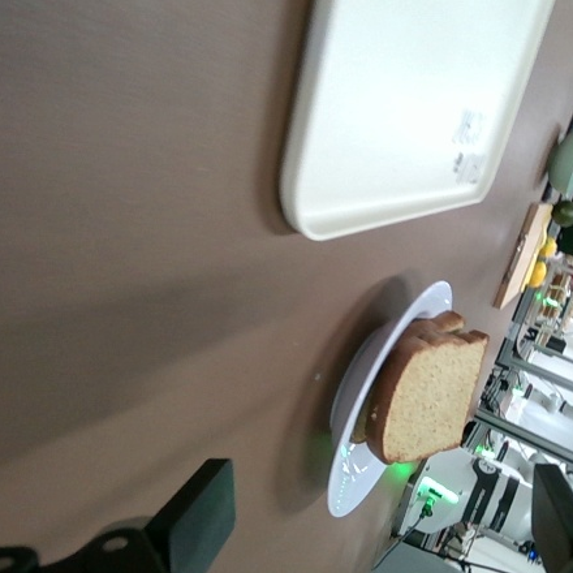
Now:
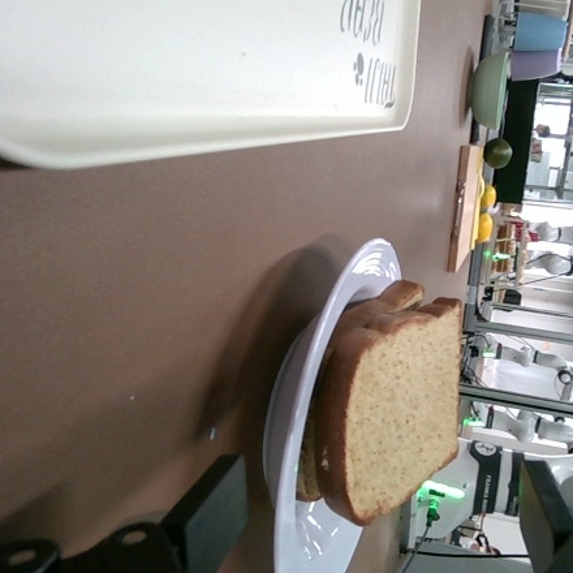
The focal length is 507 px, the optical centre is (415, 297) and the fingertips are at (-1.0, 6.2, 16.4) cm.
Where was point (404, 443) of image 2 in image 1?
[425, 421]
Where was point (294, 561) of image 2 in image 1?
[339, 479]
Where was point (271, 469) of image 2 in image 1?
[339, 412]
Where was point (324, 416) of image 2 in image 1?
[381, 386]
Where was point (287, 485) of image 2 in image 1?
[352, 420]
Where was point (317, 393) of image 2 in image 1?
[380, 371]
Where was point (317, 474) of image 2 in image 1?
[366, 423]
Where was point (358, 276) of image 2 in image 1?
[424, 303]
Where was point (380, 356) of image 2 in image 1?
[425, 358]
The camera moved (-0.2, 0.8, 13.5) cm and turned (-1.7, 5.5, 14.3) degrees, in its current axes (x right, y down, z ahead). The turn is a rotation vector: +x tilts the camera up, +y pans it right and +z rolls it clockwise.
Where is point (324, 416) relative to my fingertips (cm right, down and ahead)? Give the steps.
Match in image 1: (381, 386)
Lens distortion: small
With the camera's turn undone = (381, 386) rotated by (1.7, -5.5, -14.3) degrees = (354, 383)
Shift in y = 383 − 416 = -33 px
Pixels from centre = 383 − 297 = 86 px
Depth = (focal length × move down − pixels from centre × move ahead) / shift = (507 × 0.8 − 86 × 13.5) / (-33) = (405.6 − 1161) / (-33) = -755.4 / (-33) = 22.9 cm
Right of the camera = (x − centre x) × depth / focal length = (324 − 415) × 22.9 / 507 = -4.1 cm
Down from the camera = (y − centre y) × depth / focal length = (416 − 297) × 22.9 / 507 = 5.4 cm
Offset = (right, down, depth) − fingertips = (-4.1, 5.4, 22.9) − (-1.0, 6.2, 16.4) = (-3.1, -0.8, 6.5) cm
If I closed now, would that point be between the fingertips? no
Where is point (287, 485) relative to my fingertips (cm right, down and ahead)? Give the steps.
Match in image 1: (352, 420)
Lens distortion: small
With the camera's turn undone = (352, 420) rotated by (1.7, -5.5, -14.3) degrees = (334, 424)
Shift in y = 424 − 485 = -61 px
Pixels from centre = 424 − 297 = 127 px
Depth = (focal length × move down − pixels from centre × move ahead) / shift = (507 × 0.8 − 127 × 13.5) / (-61) = (405.6 − 1714.5) / (-61) = -1308.9 / (-61) = 21.5 cm
Right of the camera = (x − centre x) × depth / focal length = (287 − 415) × 21.5 / 507 = -5.4 cm
Down from the camera = (y − centre y) × depth / focal length = (485 − 297) × 21.5 / 507 = 8.0 cm
Offset = (right, down, depth) − fingertips = (-5.4, 8.0, 21.5) − (-1.0, 6.2, 16.4) = (-4.4, 1.8, 5.1) cm
If I closed now, would that point be between the fingertips? no
